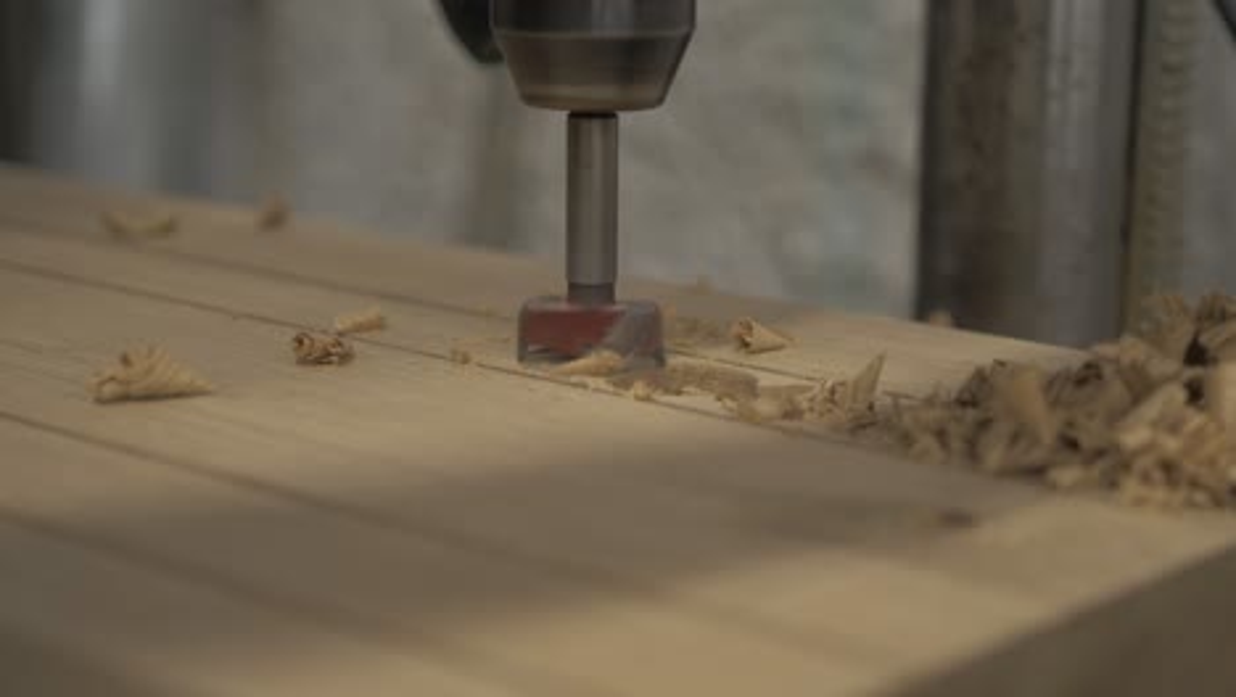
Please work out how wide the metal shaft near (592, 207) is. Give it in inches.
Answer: Somewhere near 0.4 in.
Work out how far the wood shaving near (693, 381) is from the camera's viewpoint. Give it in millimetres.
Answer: Depth: 713 mm.
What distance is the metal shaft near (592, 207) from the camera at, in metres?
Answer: Roughly 0.707 m.
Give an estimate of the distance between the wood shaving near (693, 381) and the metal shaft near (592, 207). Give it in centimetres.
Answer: About 4.4 cm, straight-line.
